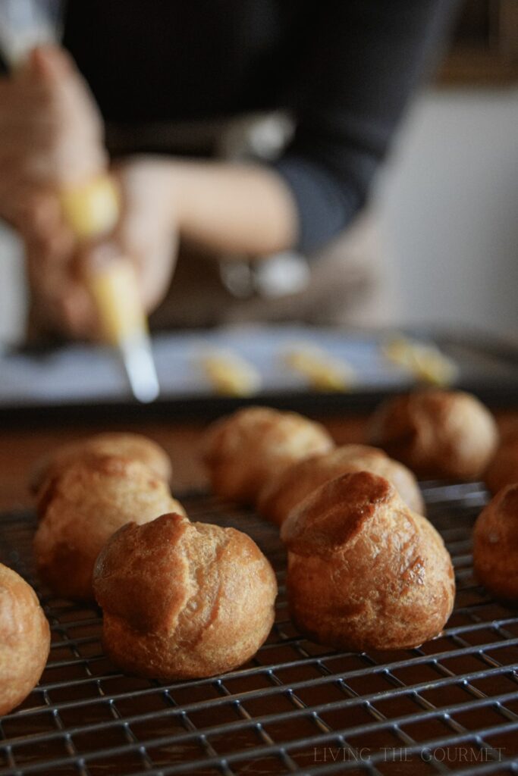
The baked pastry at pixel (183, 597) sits 43 cm from the camera.
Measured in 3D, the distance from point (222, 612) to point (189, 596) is 1 cm.
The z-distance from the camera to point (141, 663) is 43 cm.
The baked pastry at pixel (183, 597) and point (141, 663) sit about 2 cm from each other.
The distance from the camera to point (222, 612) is 43 cm.
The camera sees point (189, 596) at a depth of 43 cm.
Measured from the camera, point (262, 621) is 44 cm away.
